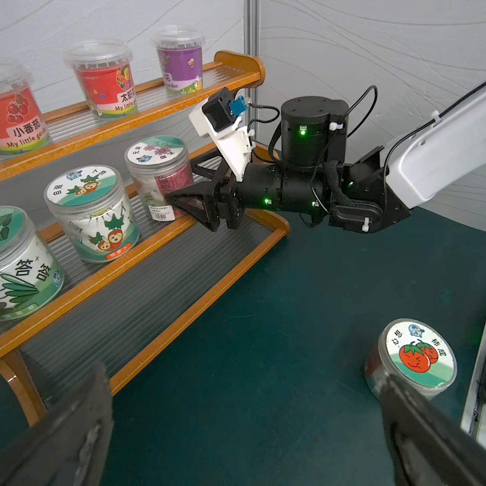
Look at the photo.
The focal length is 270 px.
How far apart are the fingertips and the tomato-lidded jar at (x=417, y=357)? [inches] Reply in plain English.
The gap is 12.7 in.
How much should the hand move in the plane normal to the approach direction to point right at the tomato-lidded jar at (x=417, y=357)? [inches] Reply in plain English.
Go 8.1 in right and 7.2 in down.
